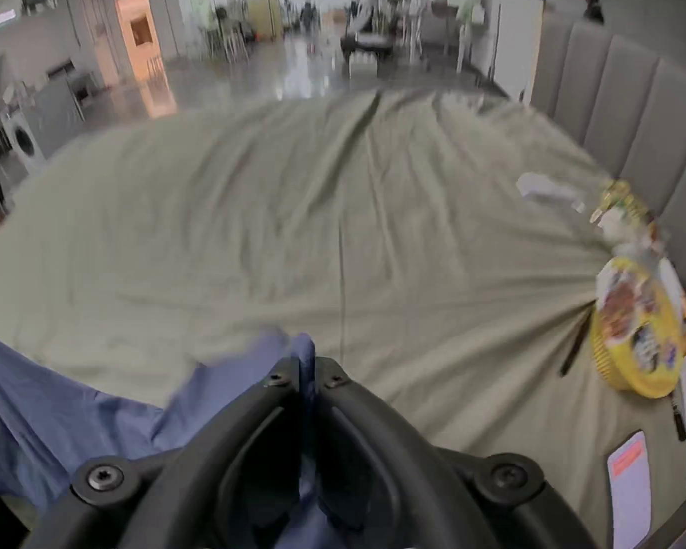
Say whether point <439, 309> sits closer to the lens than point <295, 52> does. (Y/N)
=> Y
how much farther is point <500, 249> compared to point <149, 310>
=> It's 5.5 centimetres deeper.
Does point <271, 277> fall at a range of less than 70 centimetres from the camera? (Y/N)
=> Y
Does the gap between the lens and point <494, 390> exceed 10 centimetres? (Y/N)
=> Y
